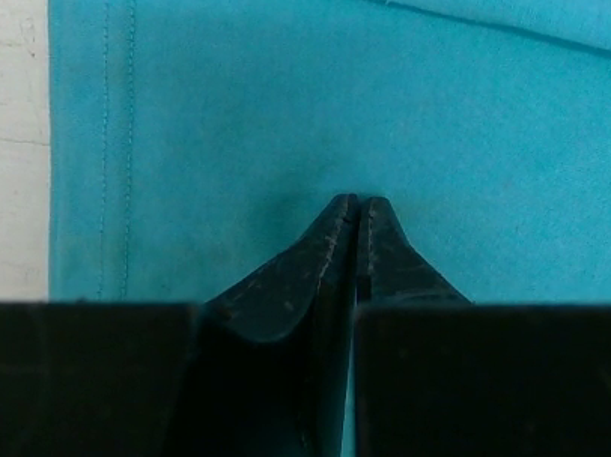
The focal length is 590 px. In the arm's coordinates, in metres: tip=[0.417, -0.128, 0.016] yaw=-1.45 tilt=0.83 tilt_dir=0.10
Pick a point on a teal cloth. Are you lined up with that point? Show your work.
Teal cloth: at (512, 80)
Where the gripper would land, going straight down: (359, 208)
Offset right in the image ~ 0.038 m
Offset up in the image ~ 0.033 m
Image right, in the arm's axes = (cos(yaw), sin(yaw)) = (cos(-1.45), sin(-1.45)) = (0.121, -0.993)
Image up, in the arm's axes = (-sin(yaw), cos(yaw)) = (0.993, 0.121)
Move = offset right * image right + offset up * image up = 0.038 * (0.121, -0.993) + 0.033 * (0.993, 0.121) = (0.037, -0.034) m
Goal = tip + move = (0.417, -0.128) + (0.037, -0.034) = (0.454, -0.162) m
Distance to move = sqrt(0.037**2 + (-0.034)**2) = 0.050 m
Lined up (within 0.02 m)? 0.050 >= 0.02, so no
